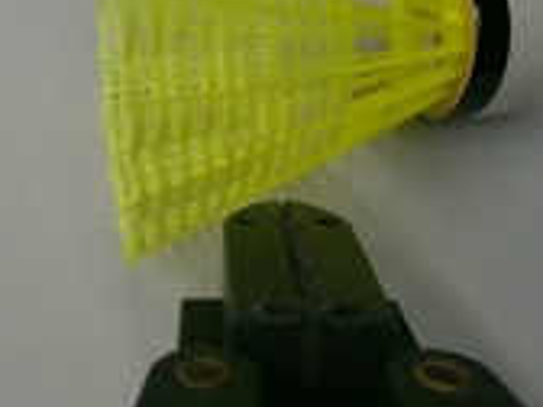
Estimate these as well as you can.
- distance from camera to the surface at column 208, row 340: 8 cm.
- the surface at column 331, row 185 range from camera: 13 cm.
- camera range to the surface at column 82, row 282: 13 cm.
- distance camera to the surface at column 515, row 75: 12 cm.
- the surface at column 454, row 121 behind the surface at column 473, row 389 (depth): 7 cm.
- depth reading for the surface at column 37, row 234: 13 cm.
